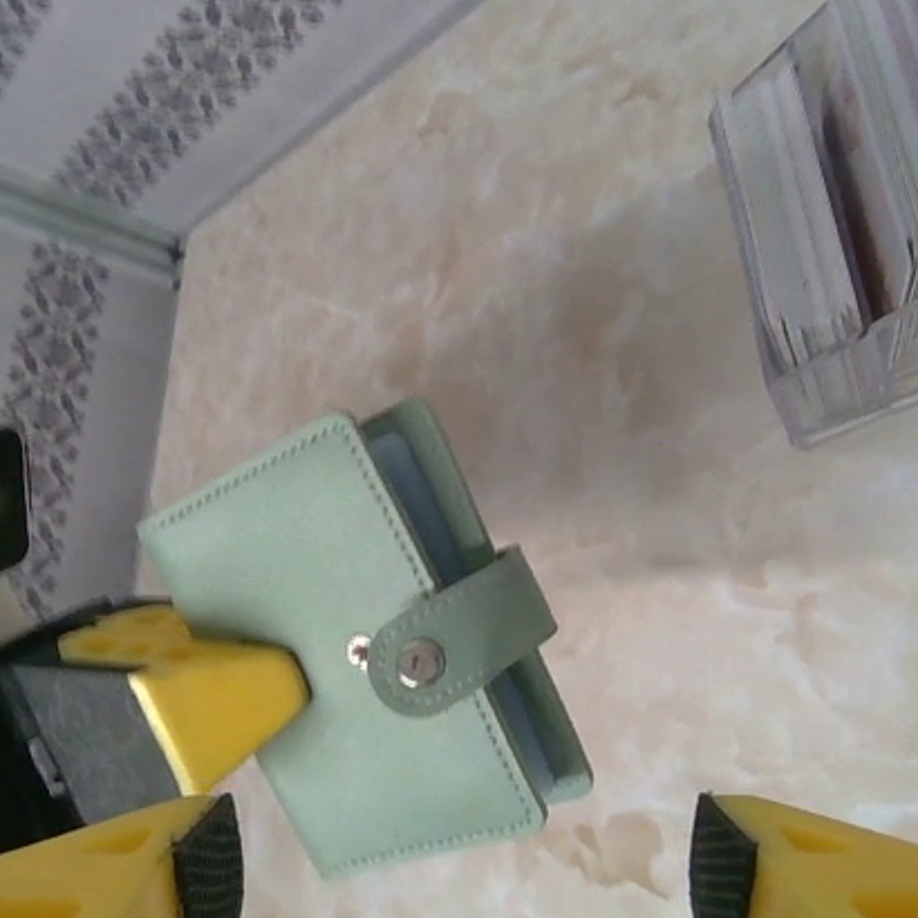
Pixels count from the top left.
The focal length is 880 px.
(1) To bring the cards located at (910, 162) to the card holder located at (361, 643), is the motion to the right or to the left in the image?
Solution: left
(2) Considering only the image's vertical axis, to reach the tray located at (820, 388), which way does the card holder located at (361, 643) need to move?
Solution: up
(3) In image coordinates, is the card holder located at (361, 643) located right or left of the tray located at (820, 388)?
Solution: left
(4) Can you tell me whether moving the gripper 8.7 cm forward would bring its fingertips beyond the tray located at (820, 388)? Write 1 for yes and 0 for no.
Solution: 0
(5) As seen in the frame, should the cards located at (910, 162) be carried up or down to reach the card holder located at (361, 643)?
Solution: down
